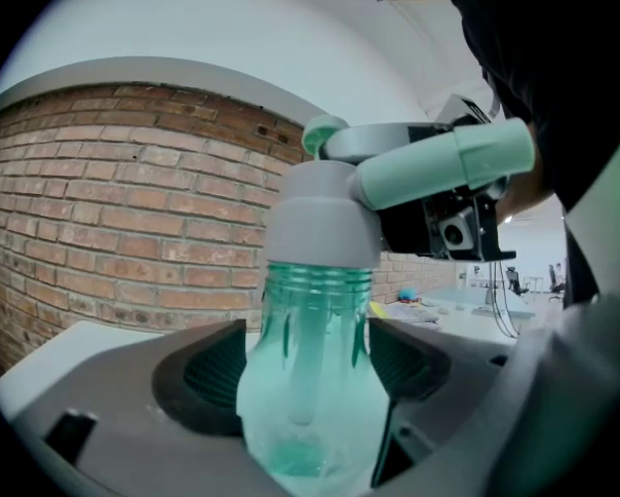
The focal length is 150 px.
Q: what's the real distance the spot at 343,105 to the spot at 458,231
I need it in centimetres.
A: Approx. 60.3 centimetres.
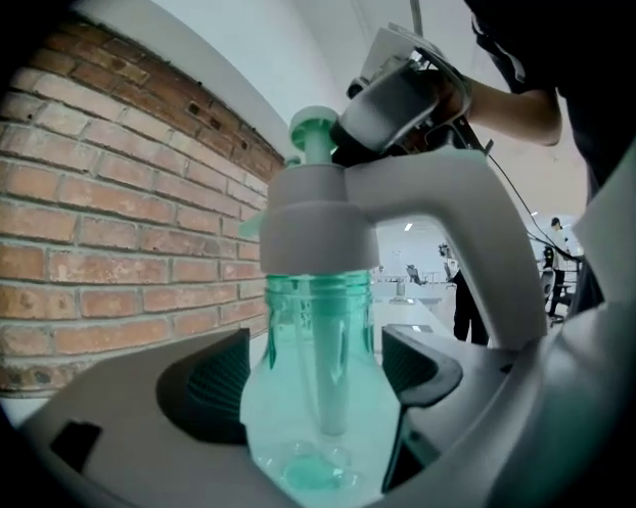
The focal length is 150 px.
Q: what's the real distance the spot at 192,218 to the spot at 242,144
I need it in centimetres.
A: Approx. 30.7 centimetres.
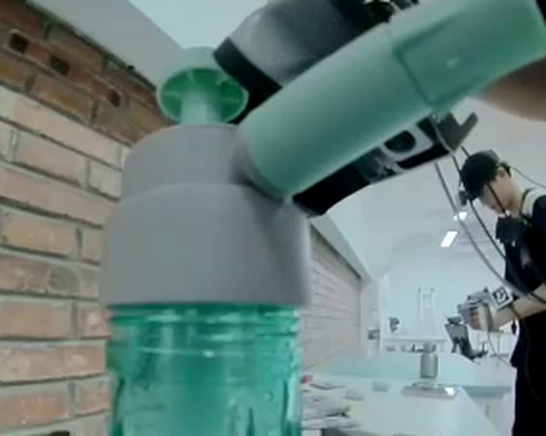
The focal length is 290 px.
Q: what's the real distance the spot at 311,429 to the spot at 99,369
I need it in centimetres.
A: Approx. 41.3 centimetres.
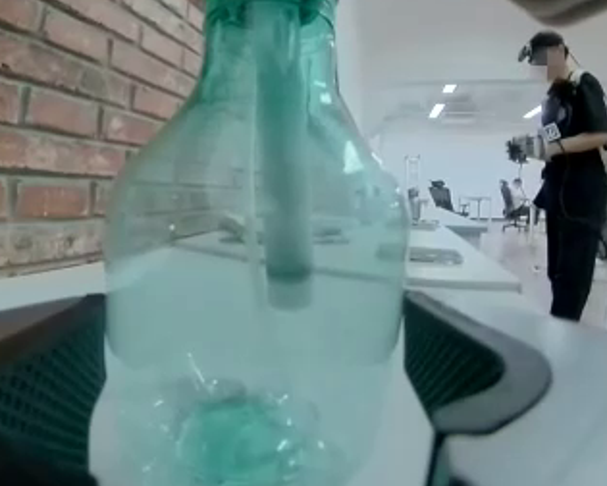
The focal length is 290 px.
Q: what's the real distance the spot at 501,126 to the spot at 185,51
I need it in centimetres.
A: Approx. 528.5 centimetres.
